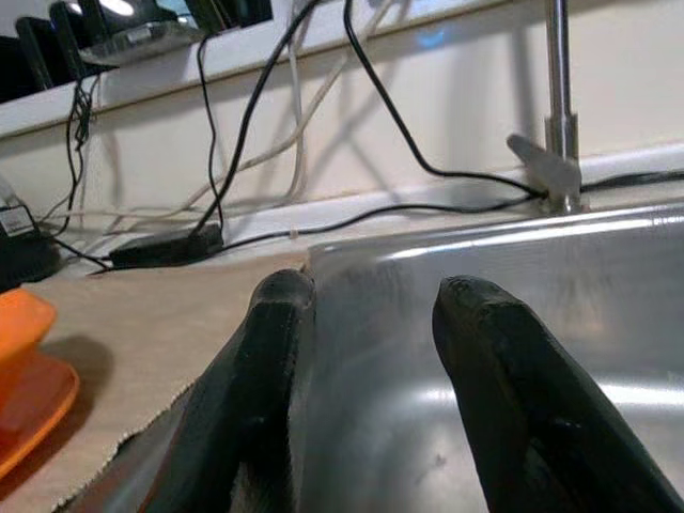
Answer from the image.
the spot at 352,167 z-depth (millimetres): 514
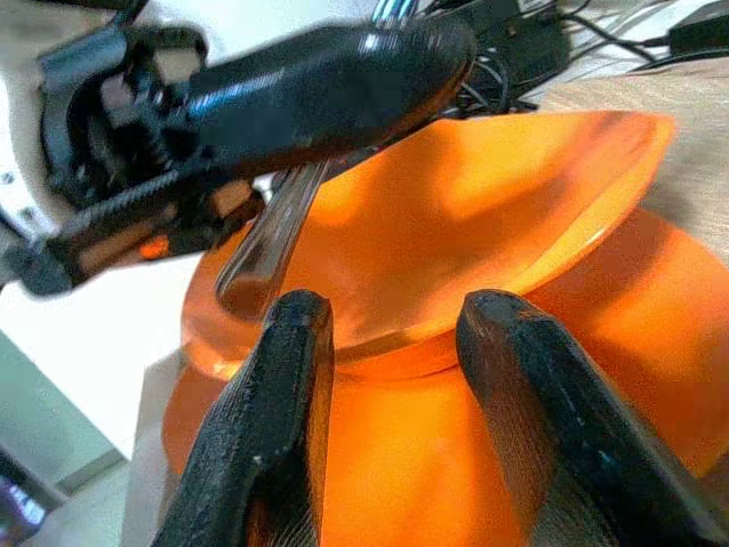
the spot at 259,54 z-depth (millimetres): 100
